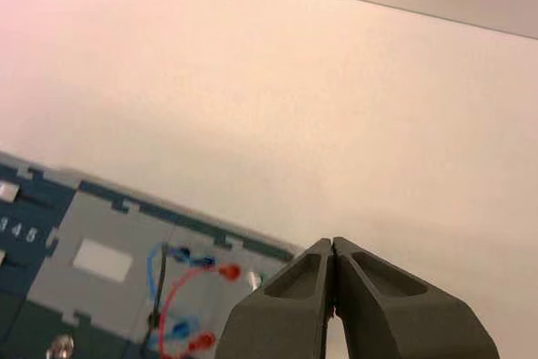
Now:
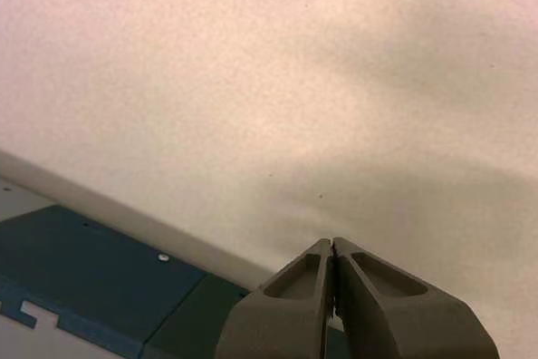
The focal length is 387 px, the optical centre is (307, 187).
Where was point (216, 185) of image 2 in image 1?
[211, 181]
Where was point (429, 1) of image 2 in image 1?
[311, 90]
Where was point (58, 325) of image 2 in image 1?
[138, 210]
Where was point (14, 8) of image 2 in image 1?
[112, 107]
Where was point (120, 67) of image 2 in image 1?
[163, 128]
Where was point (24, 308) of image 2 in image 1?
[122, 204]
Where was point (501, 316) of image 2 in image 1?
[372, 237]
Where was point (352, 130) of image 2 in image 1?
[281, 148]
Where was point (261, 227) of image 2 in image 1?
[236, 201]
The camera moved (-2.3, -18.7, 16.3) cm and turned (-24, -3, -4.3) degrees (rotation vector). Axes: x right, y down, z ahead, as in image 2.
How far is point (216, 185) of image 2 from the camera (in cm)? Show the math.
Match in image 1: (211, 181)
Lens distortion: small
With the camera's turn undone = (211, 181) rotated by (24, 3, 4.3) degrees = (231, 1)
Disparity in y = 1 − 185 = -184 px
Pixels from centre = 1 − 187 = -186 px
Depth = (focal length × move down − pixels from centre × move ahead) / disparity = (387 × (-18.7) − (-186) × 16.3) / (-184) = (-7236.9 − (-3031.8)) / (-184) = -4205.1 / (-184) = 22.9 cm
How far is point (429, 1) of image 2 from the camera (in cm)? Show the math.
Match in image 1: (311, 90)
Lens distortion: small
With the camera's turn undone = (311, 90) rotated by (24, 3, 4.3) degrees = (351, -115)
Disparity in y = -115 − 1 = -116 px
Pixels from centre = -115 − 187 = -302 px
Depth = (focal length × move down − pixels from centre × move ahead) / disparity = (387 × (-18.7) − (-302) × 16.3) / (-116) = (-7236.9 − (-4922.6)) / (-116) = -2314.3 / (-116) = 20.0 cm
